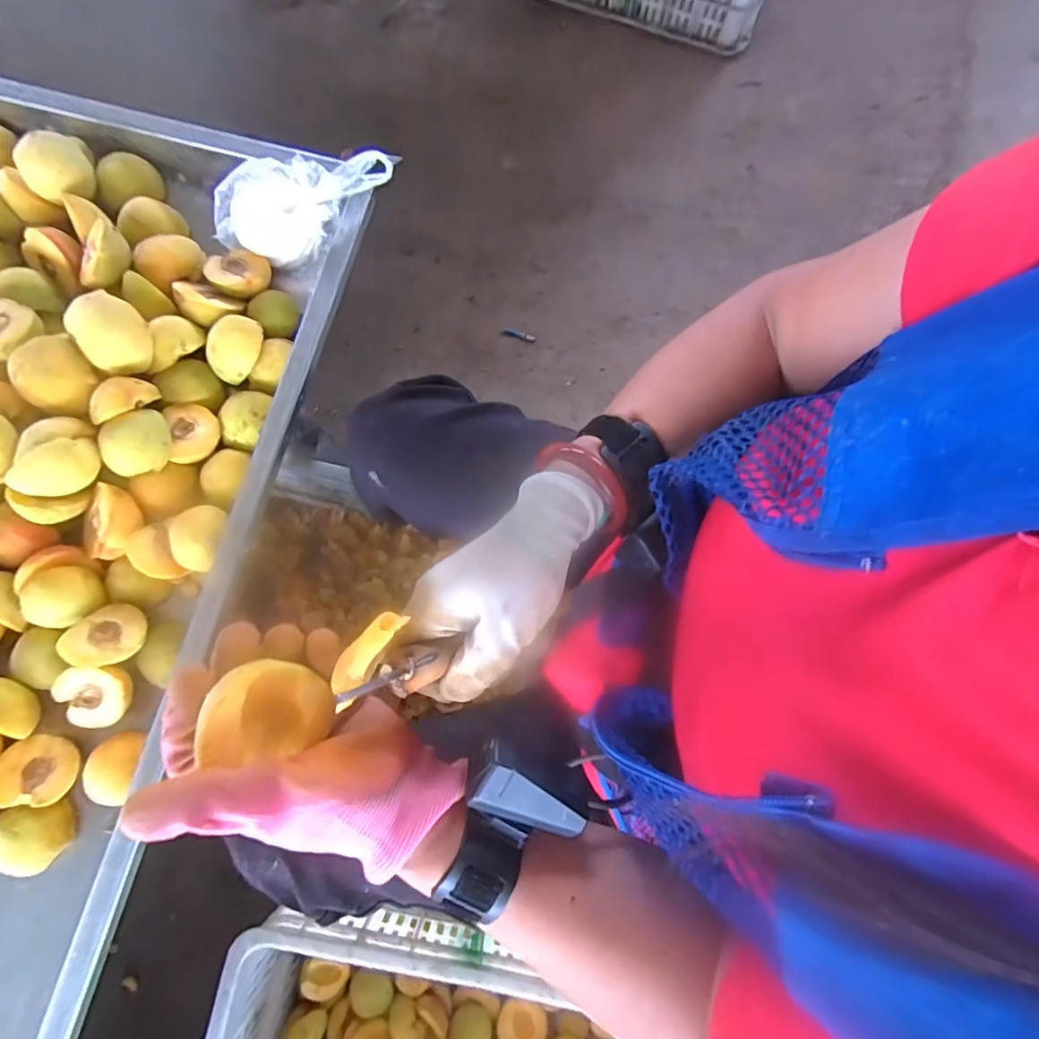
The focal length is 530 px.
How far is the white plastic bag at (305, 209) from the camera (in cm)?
53.7
